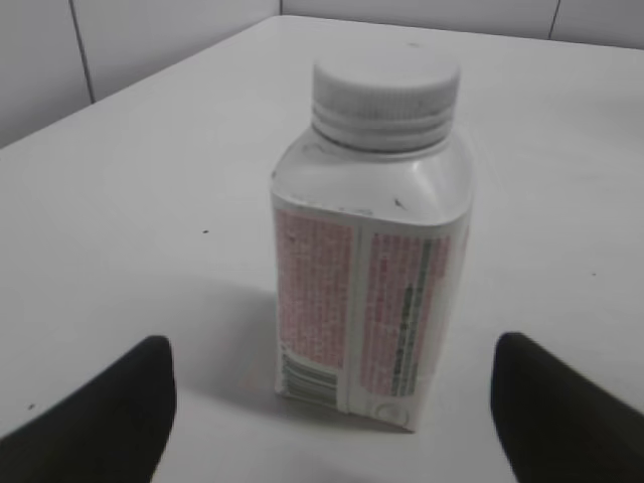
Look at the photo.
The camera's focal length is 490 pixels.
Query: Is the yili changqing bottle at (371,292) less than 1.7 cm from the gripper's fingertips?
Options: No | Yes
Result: No
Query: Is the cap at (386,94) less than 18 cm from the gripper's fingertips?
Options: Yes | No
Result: Yes
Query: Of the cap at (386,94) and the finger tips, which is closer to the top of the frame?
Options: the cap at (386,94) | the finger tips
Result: the cap at (386,94)
